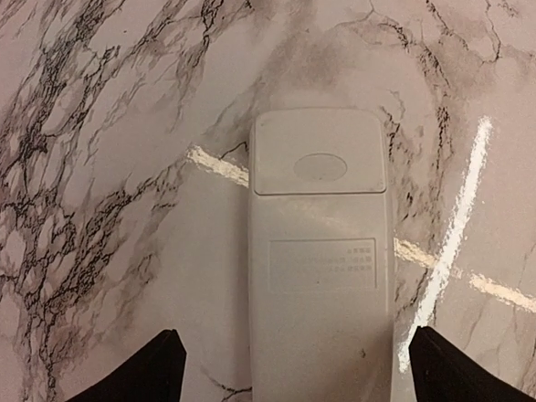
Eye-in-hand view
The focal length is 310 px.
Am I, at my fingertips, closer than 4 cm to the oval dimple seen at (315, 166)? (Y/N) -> N
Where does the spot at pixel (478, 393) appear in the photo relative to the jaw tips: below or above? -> below
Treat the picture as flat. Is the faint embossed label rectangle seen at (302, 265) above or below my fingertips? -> above
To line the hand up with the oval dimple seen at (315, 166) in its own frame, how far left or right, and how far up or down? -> right: 0.3 in, then up: 1.9 in
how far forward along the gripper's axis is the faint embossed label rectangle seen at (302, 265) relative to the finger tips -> 0.9 in
